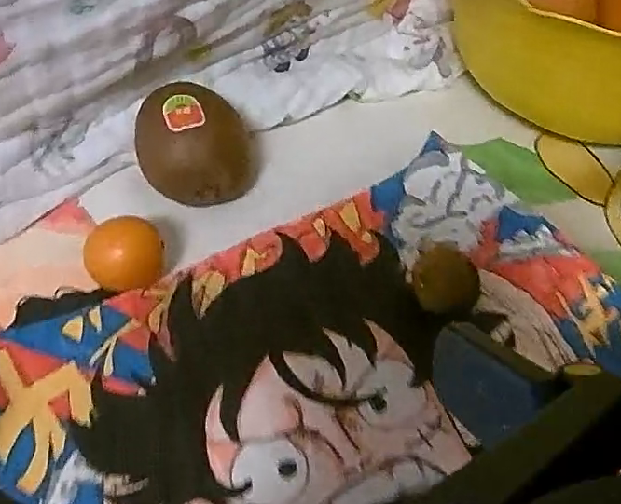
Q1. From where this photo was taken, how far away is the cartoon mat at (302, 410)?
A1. 26.8cm

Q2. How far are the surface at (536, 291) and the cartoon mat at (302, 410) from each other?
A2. 11.8cm

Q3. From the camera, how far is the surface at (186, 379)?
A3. 27.5cm

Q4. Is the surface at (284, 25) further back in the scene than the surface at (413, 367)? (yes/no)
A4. Yes

